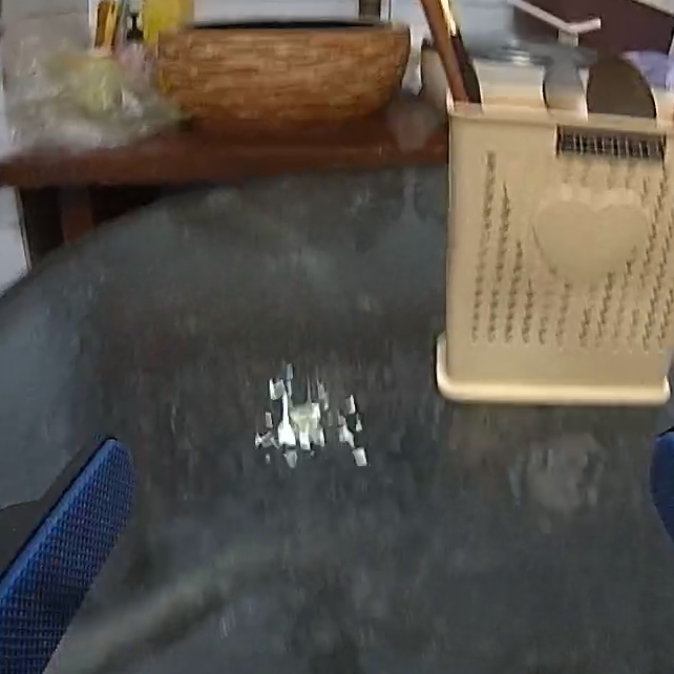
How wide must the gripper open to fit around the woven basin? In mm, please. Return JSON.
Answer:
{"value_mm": 136}
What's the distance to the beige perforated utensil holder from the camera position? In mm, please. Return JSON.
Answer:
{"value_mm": 295}
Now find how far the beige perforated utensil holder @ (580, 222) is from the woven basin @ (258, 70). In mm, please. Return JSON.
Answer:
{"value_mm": 599}
